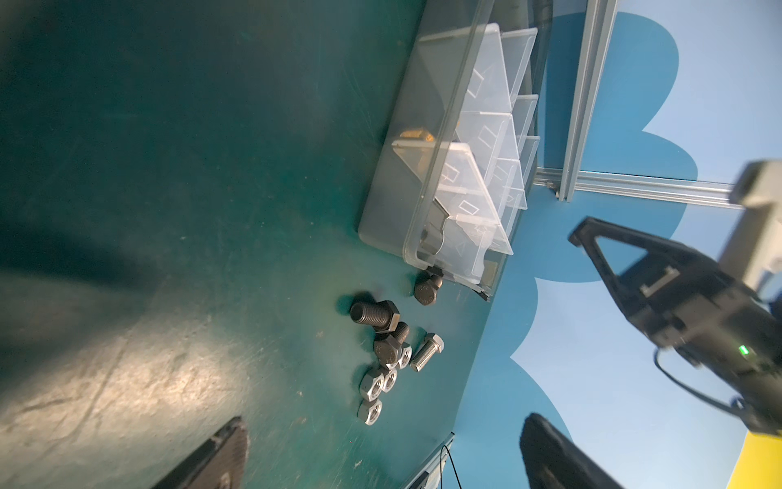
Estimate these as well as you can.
the screw at x=433, y=342 left or right of hand: Right
viewer distance to the screw at x=433, y=342: 0.35 m
